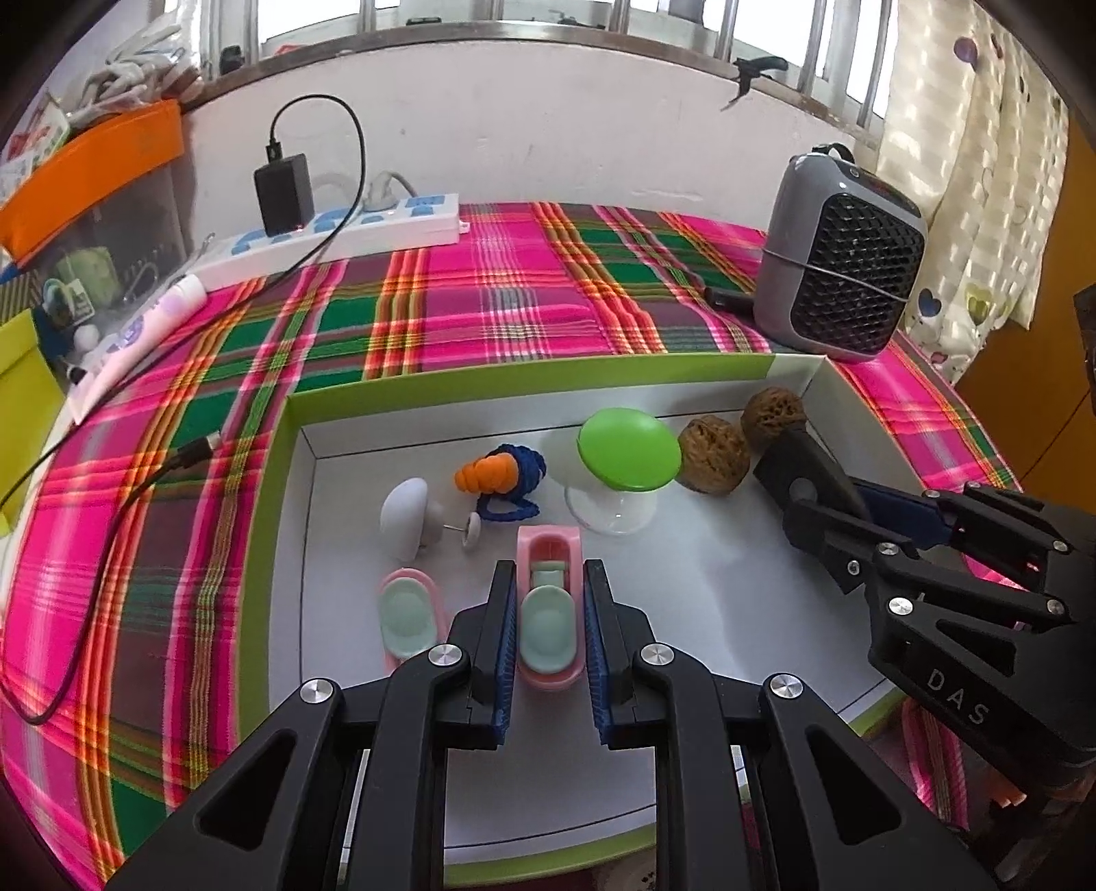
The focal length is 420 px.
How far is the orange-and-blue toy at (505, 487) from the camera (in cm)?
14.5
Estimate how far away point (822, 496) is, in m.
0.13
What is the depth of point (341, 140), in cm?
32.1
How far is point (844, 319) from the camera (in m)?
0.20
